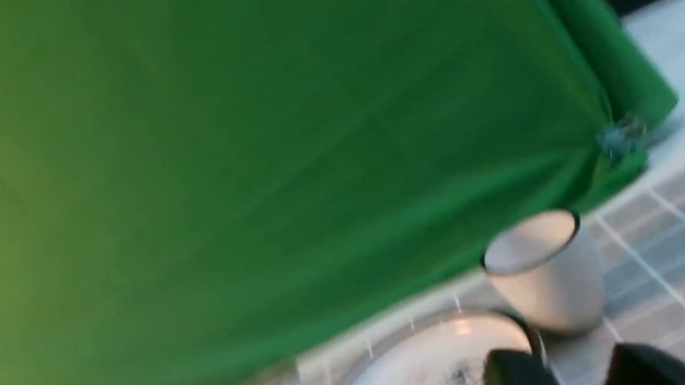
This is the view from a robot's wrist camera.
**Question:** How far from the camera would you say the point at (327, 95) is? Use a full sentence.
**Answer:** From where the picture was taken, the point at (327, 95) is about 64.4 centimeters away.

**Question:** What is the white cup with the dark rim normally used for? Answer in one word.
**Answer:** drinking

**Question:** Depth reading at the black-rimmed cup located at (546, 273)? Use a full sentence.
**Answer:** Relative to the camera, the black-rimmed cup located at (546, 273) sits at a depth of 48.2 centimeters.

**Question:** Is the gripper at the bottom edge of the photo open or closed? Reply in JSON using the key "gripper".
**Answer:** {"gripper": "open"}

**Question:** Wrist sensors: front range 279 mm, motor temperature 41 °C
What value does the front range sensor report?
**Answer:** 279 mm

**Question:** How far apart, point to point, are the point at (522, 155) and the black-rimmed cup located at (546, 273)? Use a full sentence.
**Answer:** As the crow flies, the point at (522, 155) to the black-rimmed cup located at (546, 273) is 19.7 centimeters.

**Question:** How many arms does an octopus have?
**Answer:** Eight arms

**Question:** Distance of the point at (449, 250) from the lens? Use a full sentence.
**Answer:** Judging by eye, the point at (449, 250) is 68.8 centimeters from the camera.

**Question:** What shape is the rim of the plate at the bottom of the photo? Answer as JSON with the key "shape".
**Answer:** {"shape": "round"}

